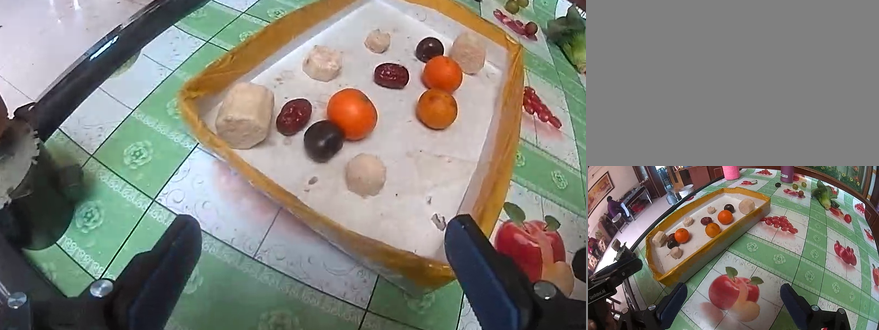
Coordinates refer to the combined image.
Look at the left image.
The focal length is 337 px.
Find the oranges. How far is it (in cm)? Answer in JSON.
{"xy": [351, 113], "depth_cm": 21.8}
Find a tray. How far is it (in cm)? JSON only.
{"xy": [511, 130], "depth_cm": 21.5}
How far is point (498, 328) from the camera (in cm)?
6.4
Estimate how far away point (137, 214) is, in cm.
16.9
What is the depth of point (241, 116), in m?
0.190
